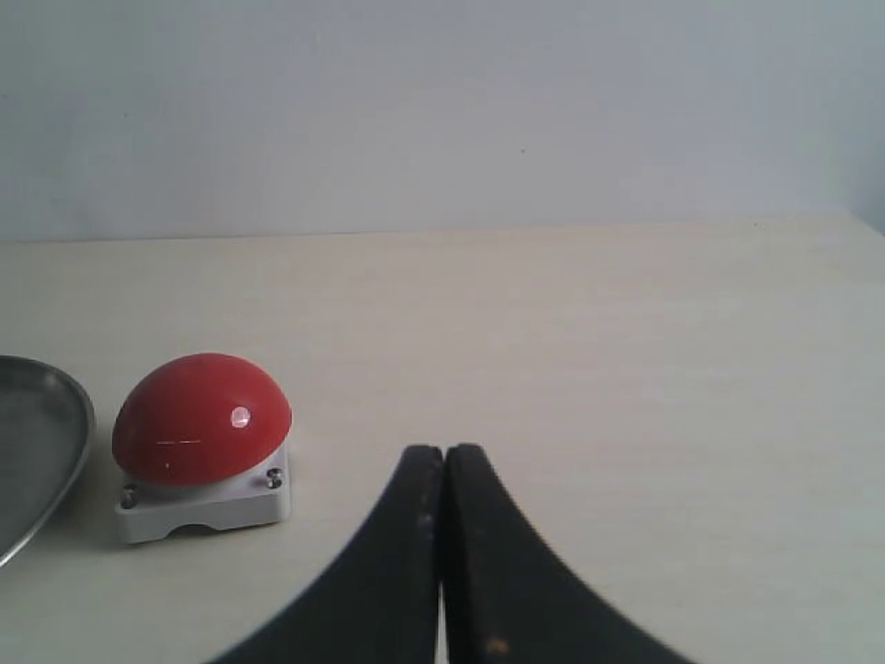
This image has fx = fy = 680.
In order to align with the red button located at column 202, row 415, should the arm translate left or right?
Left

How far away along the pointing direction is the red button located at column 202, row 415 from the gripper fingertips? No need to be exact.
202 mm

